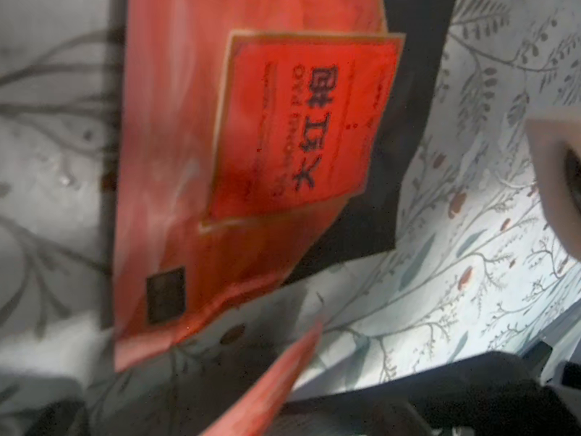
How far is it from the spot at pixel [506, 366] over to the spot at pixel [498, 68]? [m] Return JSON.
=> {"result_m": 0.086}
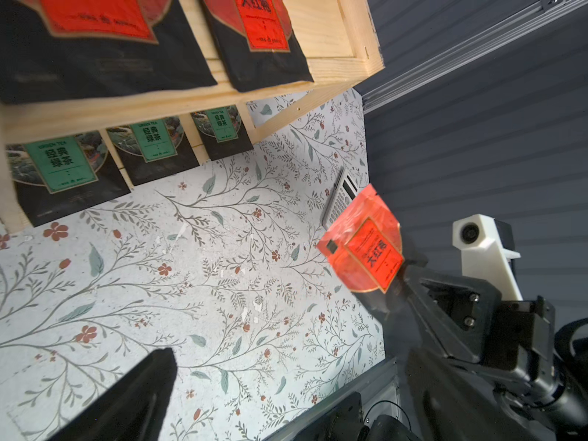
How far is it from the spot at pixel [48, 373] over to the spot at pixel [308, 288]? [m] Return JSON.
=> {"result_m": 0.355}
